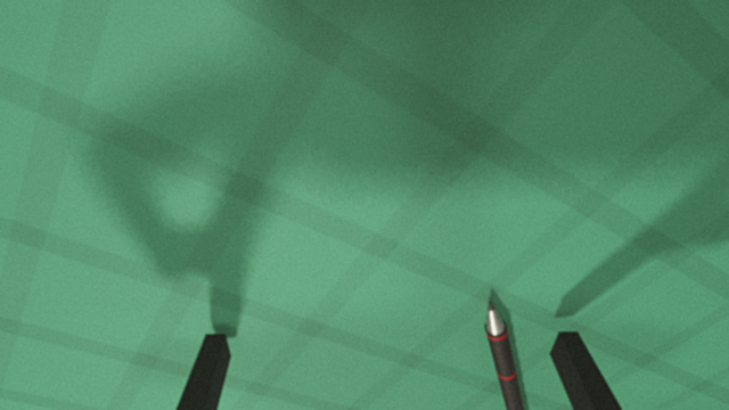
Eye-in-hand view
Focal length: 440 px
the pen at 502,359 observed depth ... 154 mm.
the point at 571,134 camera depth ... 108 mm.
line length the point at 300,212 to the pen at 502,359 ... 92 mm.
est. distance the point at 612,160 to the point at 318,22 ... 82 mm.
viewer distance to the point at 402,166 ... 111 mm.
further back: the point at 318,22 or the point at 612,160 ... The point at 612,160.
